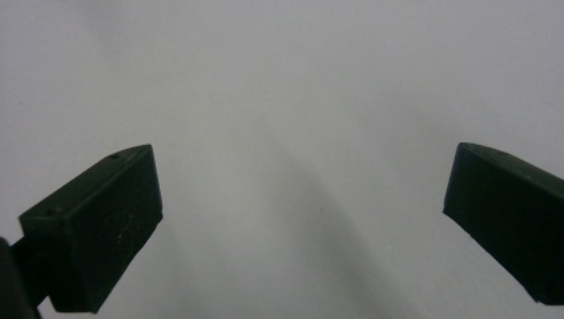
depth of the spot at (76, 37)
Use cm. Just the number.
21.0
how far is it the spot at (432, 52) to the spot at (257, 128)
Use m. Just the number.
0.133
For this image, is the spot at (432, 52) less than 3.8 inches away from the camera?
No
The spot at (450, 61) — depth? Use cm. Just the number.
19.4
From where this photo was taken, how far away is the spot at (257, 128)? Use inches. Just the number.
7.0
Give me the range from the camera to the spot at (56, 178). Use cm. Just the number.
17.0
